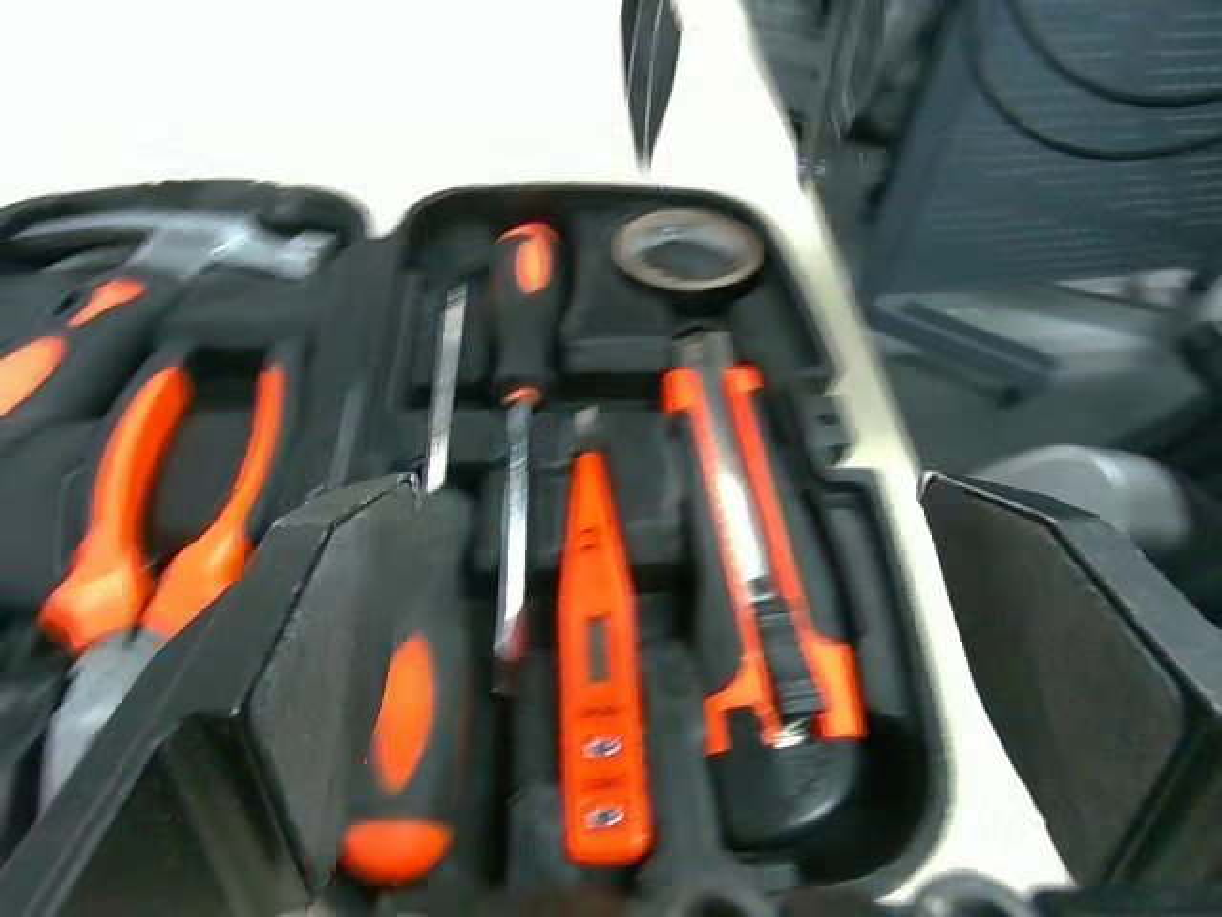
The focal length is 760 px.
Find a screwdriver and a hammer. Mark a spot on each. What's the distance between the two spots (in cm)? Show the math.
Screwdriver: at (604, 784), depth ≈ 15.8 cm
Hammer: at (62, 373), depth ≈ 21.5 cm
Difference in the image plane ≈ 18.1 cm
Depth difference = 21.5 − 15.8 = 5.7 cm
Straight-line distance = √(difference in the image plane² + depth difference²) = √(18.1² + 5.7²) = 19.0 cm
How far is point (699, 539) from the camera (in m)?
0.202
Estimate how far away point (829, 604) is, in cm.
19.3
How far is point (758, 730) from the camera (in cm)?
17.1
